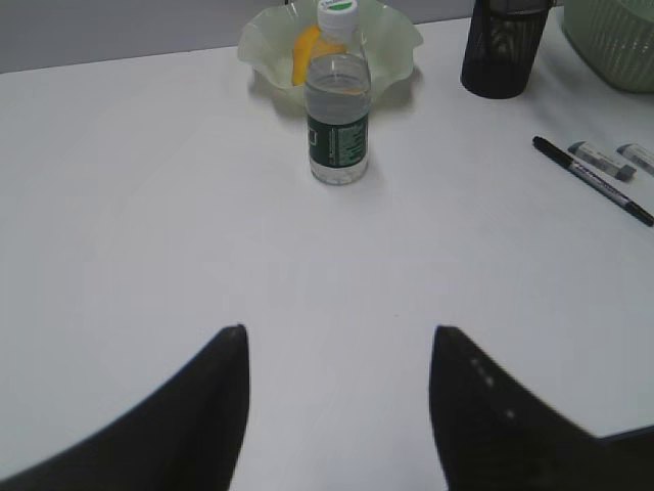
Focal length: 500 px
Tell the distance of the fingers tips to the bottle at column 337, row 84.
Answer: 33.9 centimeters
